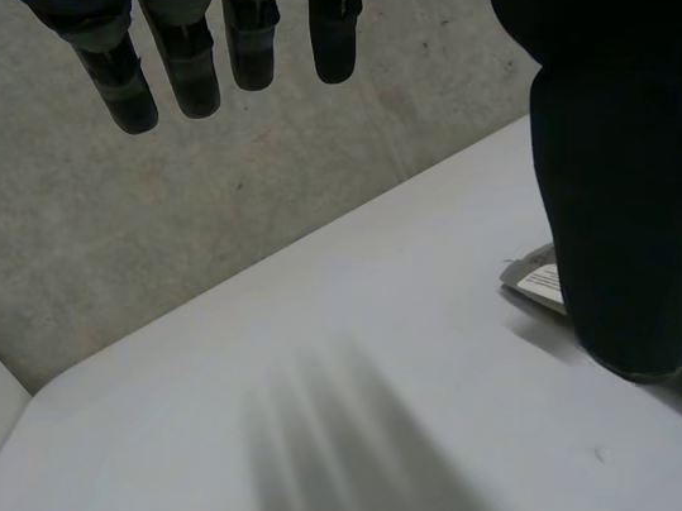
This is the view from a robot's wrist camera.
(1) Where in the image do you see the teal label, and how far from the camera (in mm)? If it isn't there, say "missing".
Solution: missing
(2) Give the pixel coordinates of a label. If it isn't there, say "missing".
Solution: (x=540, y=280)
